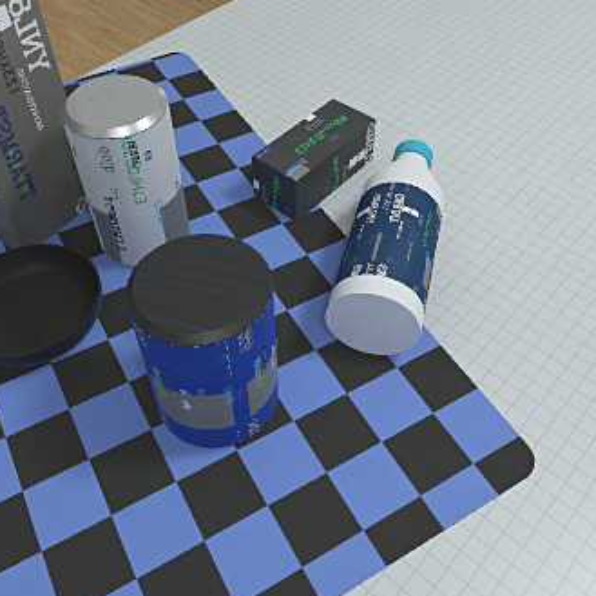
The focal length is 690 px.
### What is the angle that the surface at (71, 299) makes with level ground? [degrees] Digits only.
0

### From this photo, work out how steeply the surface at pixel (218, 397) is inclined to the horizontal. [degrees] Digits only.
90

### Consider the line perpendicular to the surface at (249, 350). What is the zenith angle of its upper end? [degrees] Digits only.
90

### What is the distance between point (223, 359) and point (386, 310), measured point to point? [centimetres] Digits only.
12

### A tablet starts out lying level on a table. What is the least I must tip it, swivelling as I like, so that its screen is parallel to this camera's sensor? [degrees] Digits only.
39

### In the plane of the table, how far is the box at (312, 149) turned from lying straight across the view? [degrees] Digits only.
50

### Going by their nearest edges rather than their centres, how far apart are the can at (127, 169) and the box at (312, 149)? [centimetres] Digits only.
6

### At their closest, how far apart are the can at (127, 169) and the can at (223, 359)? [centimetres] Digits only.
8

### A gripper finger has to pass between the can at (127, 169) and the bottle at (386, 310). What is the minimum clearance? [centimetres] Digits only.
12

